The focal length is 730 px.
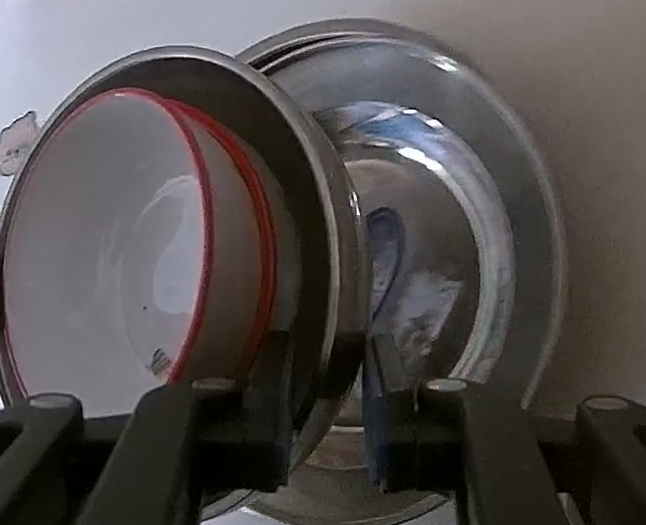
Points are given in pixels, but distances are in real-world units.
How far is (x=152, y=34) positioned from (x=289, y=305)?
0.776 ft

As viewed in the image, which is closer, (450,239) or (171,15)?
(450,239)

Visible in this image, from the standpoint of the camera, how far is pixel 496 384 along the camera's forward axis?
20.2 centimetres

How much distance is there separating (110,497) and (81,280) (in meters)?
0.121

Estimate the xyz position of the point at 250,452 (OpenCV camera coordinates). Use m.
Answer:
(-0.009, 0.025, 0.093)

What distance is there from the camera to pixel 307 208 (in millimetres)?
144

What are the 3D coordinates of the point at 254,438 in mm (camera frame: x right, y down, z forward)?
(-9, 23, 93)

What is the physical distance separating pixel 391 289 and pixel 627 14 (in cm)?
12.0

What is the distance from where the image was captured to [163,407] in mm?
90

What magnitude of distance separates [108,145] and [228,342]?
6.5cm

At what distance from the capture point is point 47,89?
37.1 cm

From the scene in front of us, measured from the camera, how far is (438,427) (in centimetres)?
9.7

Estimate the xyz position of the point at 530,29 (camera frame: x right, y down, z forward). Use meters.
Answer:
(0.071, -0.078, 0.235)

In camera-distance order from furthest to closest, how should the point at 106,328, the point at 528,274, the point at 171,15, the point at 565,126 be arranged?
the point at 171,15, the point at 565,126, the point at 528,274, the point at 106,328

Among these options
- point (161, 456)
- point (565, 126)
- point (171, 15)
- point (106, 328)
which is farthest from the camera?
point (171, 15)

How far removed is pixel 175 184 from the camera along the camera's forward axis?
17.4cm

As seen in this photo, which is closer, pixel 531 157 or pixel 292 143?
pixel 292 143

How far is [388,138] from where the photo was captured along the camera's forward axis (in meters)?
0.242

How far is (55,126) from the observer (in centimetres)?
17.5

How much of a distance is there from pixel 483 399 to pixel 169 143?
99 millimetres

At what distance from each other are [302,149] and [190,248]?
4.3 cm

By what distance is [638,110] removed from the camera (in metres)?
0.213
